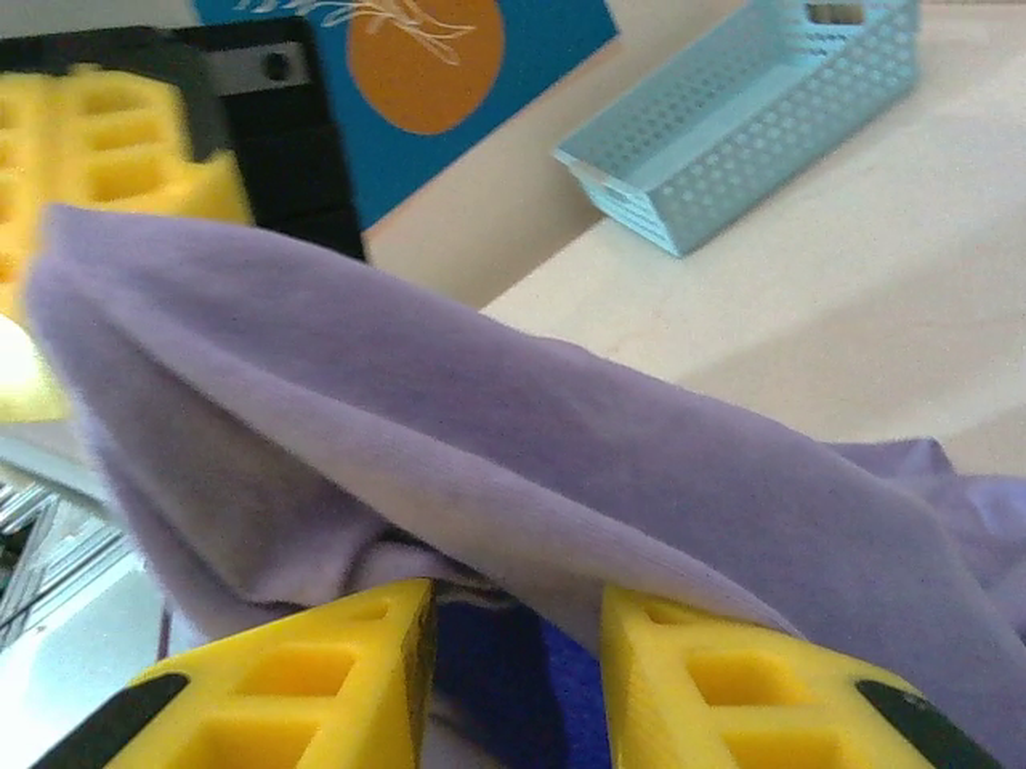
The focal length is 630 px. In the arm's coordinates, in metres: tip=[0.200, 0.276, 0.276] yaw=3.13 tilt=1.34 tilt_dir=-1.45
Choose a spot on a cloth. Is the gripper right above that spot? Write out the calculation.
Cloth: at (311, 431)
Going straight down, the gripper lands at: (518, 609)
Error right in the image ≈ -0.004 m
Error up in the image ≈ 0.002 m
Image right, in the arm's axes = (cos(yaw), sin(yaw)) = (cos(3.13), sin(3.13)) = (-1.000, 0.012)
Image up, in the arm's axes = (-sin(yaw), cos(yaw)) = (-0.012, -1.000)
Move = error right × image right + error up × image up = -0.004 × (-1.000, 0.012) + 0.002 × (-0.012, -1.000) = (0.004, -0.002) m
Goal = tip + move = (0.200, 0.276) + (0.004, -0.002) = (0.204, 0.274) m
Distance to move = √(0.004² + (-0.002)²) = 0.004 m
Lined up (within 0.02 m)? 0.004 < 0.02, so yes
